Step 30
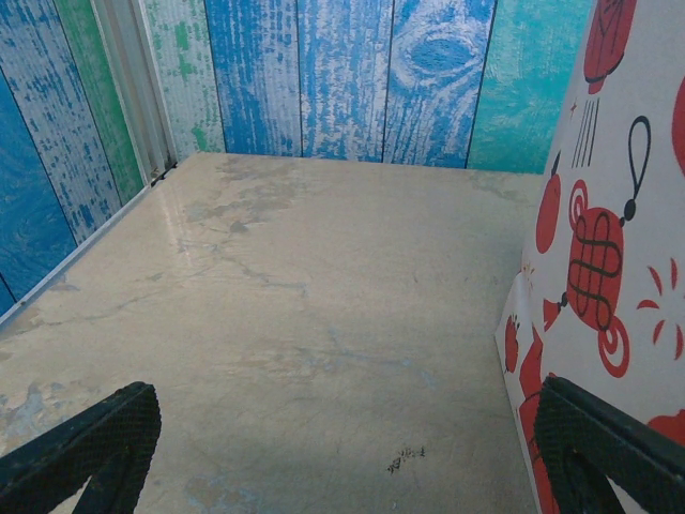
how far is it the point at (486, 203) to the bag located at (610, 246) 294 mm
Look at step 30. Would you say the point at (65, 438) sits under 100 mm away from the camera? Yes
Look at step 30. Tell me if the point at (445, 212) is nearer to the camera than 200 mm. No
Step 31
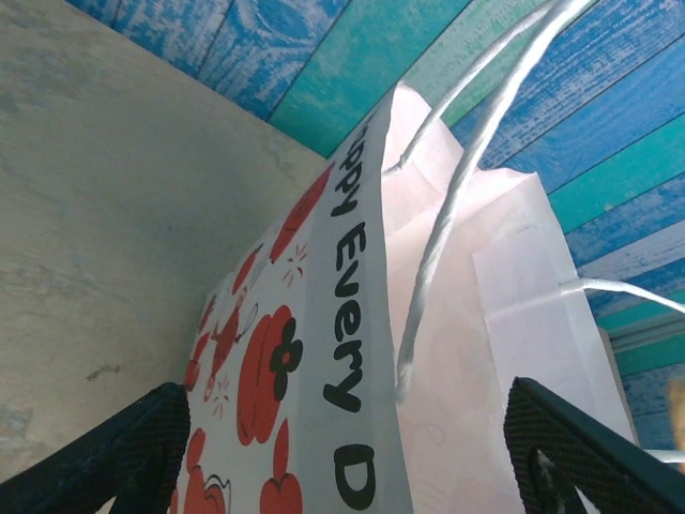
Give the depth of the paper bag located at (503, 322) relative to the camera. 213 mm
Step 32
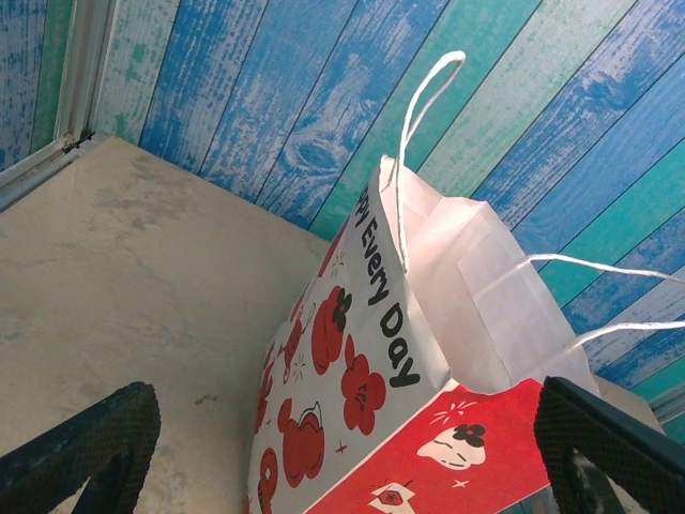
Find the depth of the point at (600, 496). 79 mm
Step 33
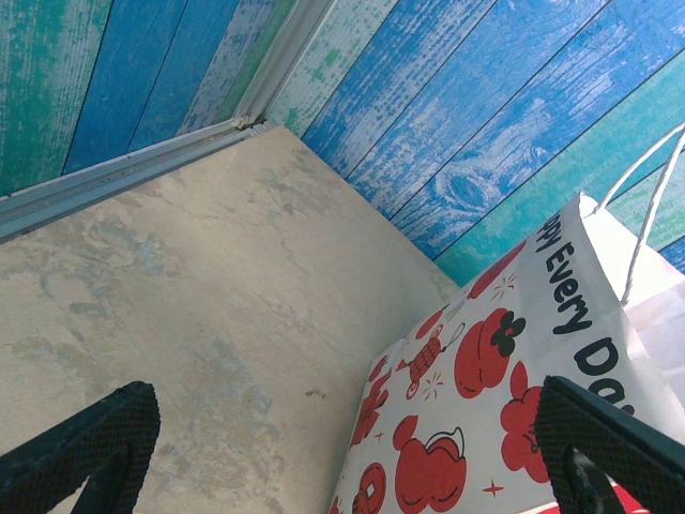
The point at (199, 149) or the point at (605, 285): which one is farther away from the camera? The point at (199, 149)
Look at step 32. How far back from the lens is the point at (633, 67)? 529 mm
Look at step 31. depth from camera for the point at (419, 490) 222 mm
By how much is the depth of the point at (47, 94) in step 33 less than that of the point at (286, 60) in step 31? 152 mm
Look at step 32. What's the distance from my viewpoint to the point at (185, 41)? 536 mm
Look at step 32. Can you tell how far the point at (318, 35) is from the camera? 527 mm
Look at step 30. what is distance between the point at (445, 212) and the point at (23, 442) 337 mm
